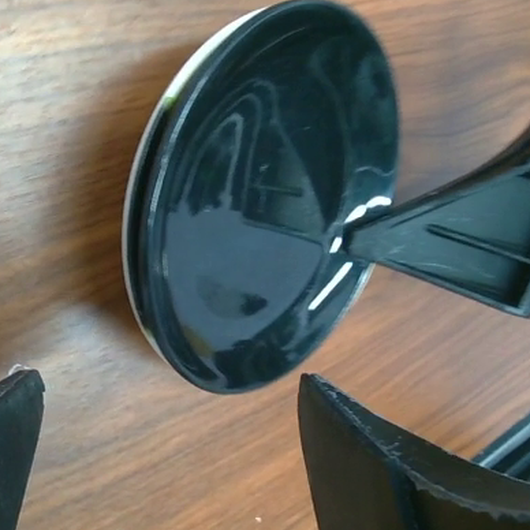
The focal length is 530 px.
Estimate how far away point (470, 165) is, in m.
0.322
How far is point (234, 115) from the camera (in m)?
0.199
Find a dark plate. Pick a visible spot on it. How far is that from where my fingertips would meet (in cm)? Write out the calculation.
Where the fingertips would meet: at (169, 386), depth ≈ 14.8 cm
Dark plate: at (267, 150), depth ≈ 21.6 cm
Ahead = object depth - fingertip depth = 21.6 - 14.8 = 6.8 cm
Right of the fingertips ≈ 3.6 cm
Down from the fingertips ≈ -8.4 cm
Total distance = √(ahead² + right² + down²) = √(6.8² + 3.6² + (-8.4)²) = 11.4 cm
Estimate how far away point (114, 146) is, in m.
0.197
